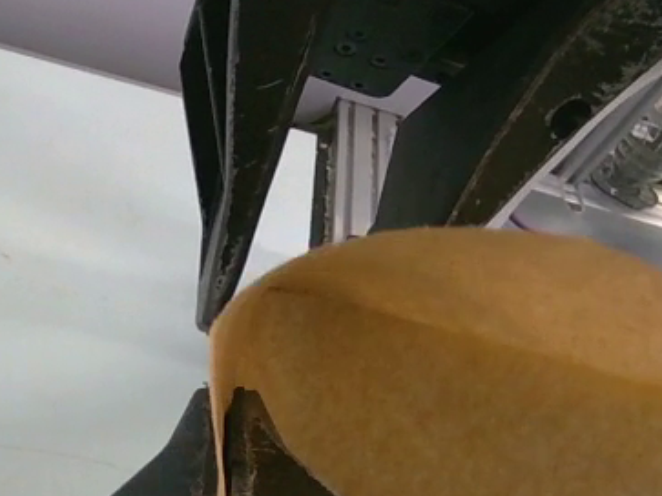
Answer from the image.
Q: Need depth of the surface at (498, 10) from the camera.
A: 115 millimeters
B: 170 millimeters
C: 251 millimeters
D: 77 millimeters
A: B
Q: How far from the camera would you say the surface at (70, 84) is?
A: 1277 millimeters
B: 740 millimeters
A: B
Q: depth check: the surface at (449, 449) vs the surface at (210, 247), which is farther
A: the surface at (210, 247)
B: the surface at (449, 449)
A: A
Q: How far from the camera would you say the surface at (451, 219) is?
A: 81 millimeters
B: 168 millimeters
A: B
Q: Taking 80 millimeters as the threshold, is the surface at (630, 42) beyond it from the camera?
A: Yes
B: No
A: A
Q: How far back from the lens is the surface at (263, 154)?
A: 76 millimeters
B: 156 millimeters
C: 37 millimeters
D: 18 millimeters
A: B
